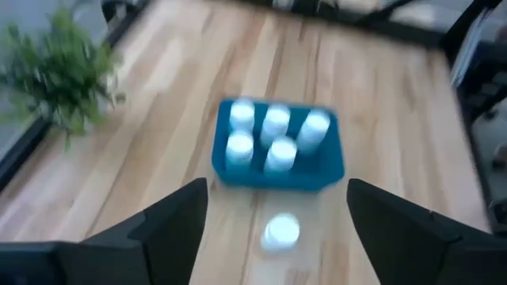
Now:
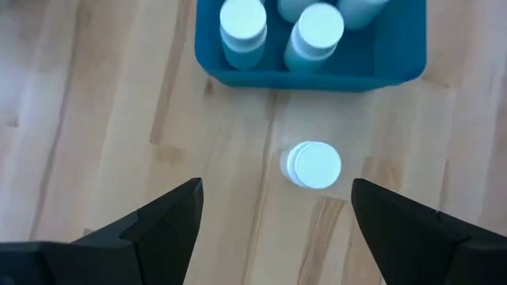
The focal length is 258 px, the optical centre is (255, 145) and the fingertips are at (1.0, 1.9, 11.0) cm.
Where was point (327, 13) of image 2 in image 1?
[287, 141]
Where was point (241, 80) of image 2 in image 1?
[236, 180]
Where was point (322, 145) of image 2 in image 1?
[286, 218]
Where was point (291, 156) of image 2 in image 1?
[267, 229]
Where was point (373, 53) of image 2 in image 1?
[320, 168]
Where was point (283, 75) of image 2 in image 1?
[263, 177]
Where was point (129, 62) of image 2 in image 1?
[162, 167]
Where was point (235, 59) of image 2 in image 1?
[233, 168]
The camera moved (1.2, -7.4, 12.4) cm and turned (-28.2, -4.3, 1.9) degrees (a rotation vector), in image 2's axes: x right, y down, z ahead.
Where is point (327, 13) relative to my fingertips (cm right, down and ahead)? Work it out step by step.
In image 1: (287, 141)
Lens distortion: small, but there's too little parallax to triangulate reliably
Depth: about 21.4 cm
Right of the camera: about 6.0 cm
Down from the camera: about -11.1 cm
From the fingertips = (right, down, depth) - fingertips = (6.0, -11.1, 21.4) - (1.0, 1.9, 11.0) = (5.0, -13.0, 10.4) cm
Between the fingers? no
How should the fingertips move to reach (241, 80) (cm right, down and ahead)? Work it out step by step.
In image 1: (236, 180)
Lens distortion: small
With the camera's turn undone = (236, 180) rotated by (28.2, 4.3, -1.9) degrees = (254, 49)
Disparity in y = 49 - 80 = -31 px
Pixels from centre = 49 - 145 = -96 px
Depth = (focal length * move down - pixels from centre * move ahead) / disparity = (258 * (-7.4) - (-96) * 12.4) / (-31) = (-1909.2 - (-1190.4)) / (-31) = -718.8 / (-31) = 23.2 cm
Right of the camera = (x - centre x) * depth / focal length = (241 - 255) * 23.2 / 258 = -1.3 cm
Down from the camera = (y - centre y) * depth / focal length = (80 - 145) * 23.2 / 258 = -5.8 cm
From the fingertips = (right, down, depth) - fingertips = (-1.3, -5.8, 23.2) - (1.0, 1.9, 11.0) = (-2.3, -7.7, 12.2) cm
Between the fingers? no
